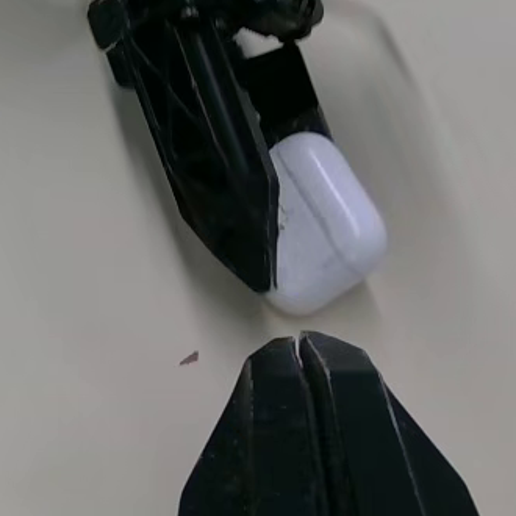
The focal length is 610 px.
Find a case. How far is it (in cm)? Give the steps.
Pixel: (321, 224)
Endpoints: (326, 304), (329, 140)
Size in pixels = sqrt((329 - 326)**2 + (304 - 140)**2) = 164 px
True size ~ 5.2 cm
Distance = focal length * true size / size in pixels = 610 * 5.2 / 164 = 19.3 cm
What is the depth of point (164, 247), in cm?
19.6
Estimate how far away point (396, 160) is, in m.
0.240
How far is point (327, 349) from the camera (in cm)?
8.5
